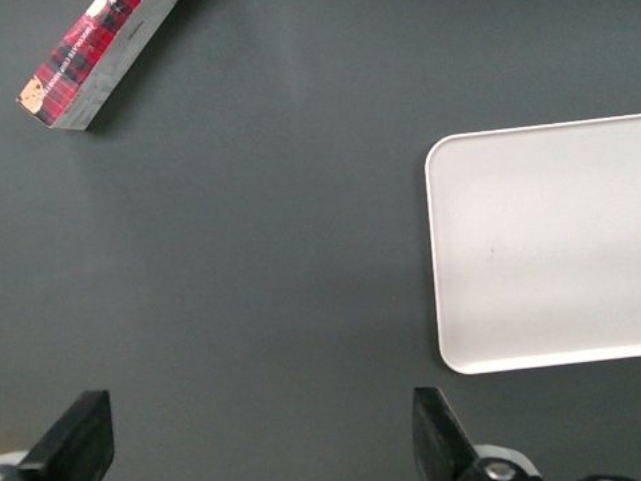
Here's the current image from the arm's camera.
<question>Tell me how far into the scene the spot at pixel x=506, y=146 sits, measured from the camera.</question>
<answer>55.6 centimeters.</answer>
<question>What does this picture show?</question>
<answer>A pale, empty rectangular tray and a box with a red plaid pattern lie on a dark grey surface, with two black gripper fingers at the bottom edge.</answer>
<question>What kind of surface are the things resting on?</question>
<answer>They are on a plain, dark grey surface.</answer>
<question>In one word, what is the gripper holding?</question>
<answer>Nothing</answer>
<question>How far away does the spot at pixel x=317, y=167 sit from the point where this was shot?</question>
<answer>55.5 centimeters.</answer>
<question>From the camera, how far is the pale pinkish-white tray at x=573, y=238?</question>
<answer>57.3 centimeters.</answer>
